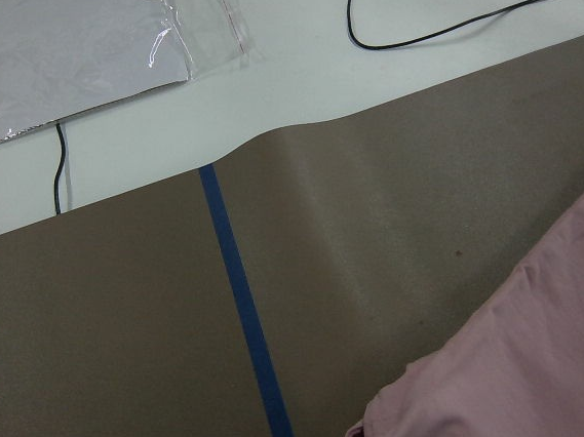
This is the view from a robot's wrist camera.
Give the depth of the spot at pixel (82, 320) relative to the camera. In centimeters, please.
27.4 cm
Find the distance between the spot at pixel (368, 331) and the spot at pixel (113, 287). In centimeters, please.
15.1 cm
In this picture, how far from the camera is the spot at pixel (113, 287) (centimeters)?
28.2 cm
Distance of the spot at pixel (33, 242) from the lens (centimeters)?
30.5 cm
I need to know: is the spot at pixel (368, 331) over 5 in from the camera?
Yes
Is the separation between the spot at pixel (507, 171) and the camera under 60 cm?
Yes
